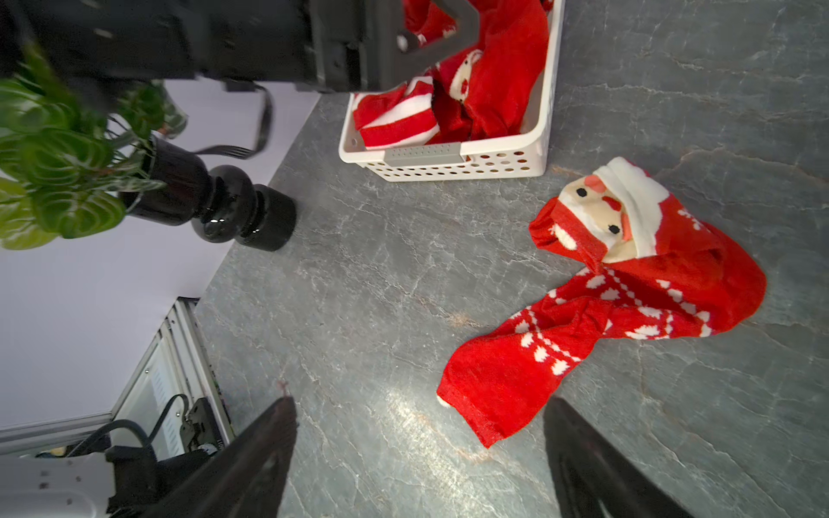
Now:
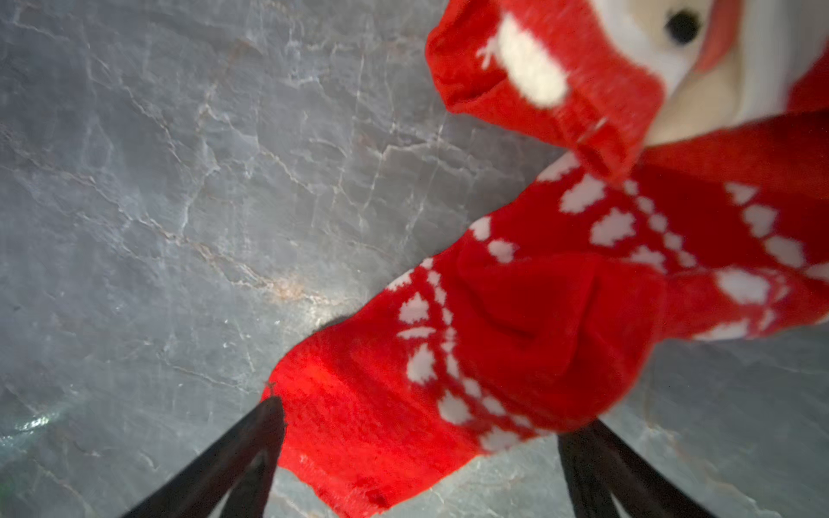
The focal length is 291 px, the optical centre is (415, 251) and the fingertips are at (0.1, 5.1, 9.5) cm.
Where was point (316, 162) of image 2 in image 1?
[479, 265]
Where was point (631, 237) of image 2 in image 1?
[618, 299]
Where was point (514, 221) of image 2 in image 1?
[566, 290]
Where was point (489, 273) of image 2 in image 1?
[554, 309]
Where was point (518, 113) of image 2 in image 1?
[564, 251]
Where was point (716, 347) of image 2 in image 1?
[672, 355]
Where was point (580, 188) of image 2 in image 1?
[594, 279]
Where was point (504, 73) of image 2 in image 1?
[557, 238]
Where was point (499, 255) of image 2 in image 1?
[560, 305]
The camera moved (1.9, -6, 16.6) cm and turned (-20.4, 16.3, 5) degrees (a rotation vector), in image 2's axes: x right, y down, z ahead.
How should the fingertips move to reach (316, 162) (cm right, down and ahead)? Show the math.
Same point in image 1: (479, 265)
Lens distortion: small
With the camera's turn undone = (479, 265) rotated by (20.4, -16.3, -5) degrees = (392, 156)
Parallax in x = 392 - 316 = 76 px
Pixels from centre = 392 - 415 = -23 px
Depth = (focal length * move right - pixels from centre * move ahead) / parallax = (291 * 1.9 - (-23) * 16.6) / 76 = (552.9 - (-381.8)) / 76 = 934.7 / 76 = 12.3 cm
Right of the camera ~ -4.2 cm
Down from the camera ~ -3.5 cm
Offset = (right, down, depth) - fingertips = (-4.2, -3.5, 12.3) - (0.1, 5.1, 9.5) = (-4.3, -8.6, 2.8) cm
Between the fingers? no
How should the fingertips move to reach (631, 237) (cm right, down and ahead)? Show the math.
Same point in image 1: (618, 299)
Lens distortion: small
With the camera's turn undone = (618, 299) rotated by (20.4, -16.3, -5) degrees = (513, 182)
Parallax in x = 513 - 631 = -118 px
Pixels from centre = 513 - 415 = 98 px
Depth = (focal length * move right - pixels from centre * move ahead) / parallax = (291 * 1.9 - 98 * 16.6) / (-118) = (552.9 - 1626.8) / (-118) = -1073.9 / (-118) = 9.1 cm
Right of the camera = (x - centre x) * depth / focal length = (631 - 415) * 9.1 / 291 = 6.8 cm
Down from the camera = (y - centre y) * depth / focal length = (237 - 251) * 9.1 / 291 = -0.4 cm
Offset = (right, down, depth) - fingertips = (6.8, -0.4, 9.1) - (0.1, 5.1, 9.5) = (6.7, -5.5, -0.4) cm
Between the fingers? no
